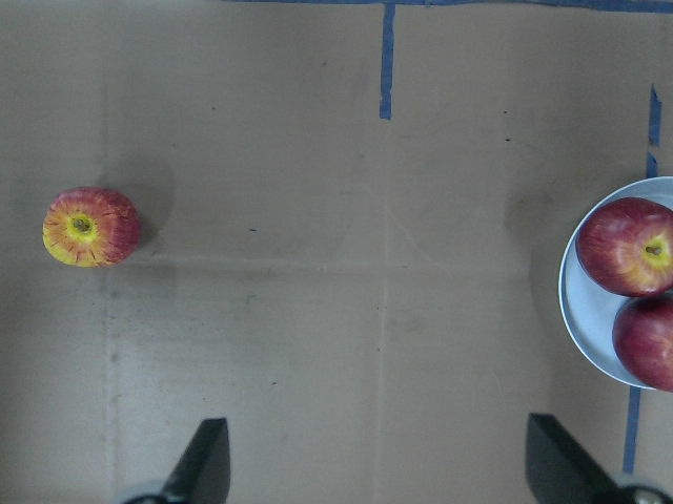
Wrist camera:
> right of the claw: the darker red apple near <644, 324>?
Yes
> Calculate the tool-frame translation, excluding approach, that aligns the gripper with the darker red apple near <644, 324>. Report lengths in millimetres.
229 mm to the right and 20 mm down
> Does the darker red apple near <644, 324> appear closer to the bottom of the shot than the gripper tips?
No
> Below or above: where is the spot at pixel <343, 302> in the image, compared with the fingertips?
Above
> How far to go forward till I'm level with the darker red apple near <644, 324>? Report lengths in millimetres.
Roughly 222 mm
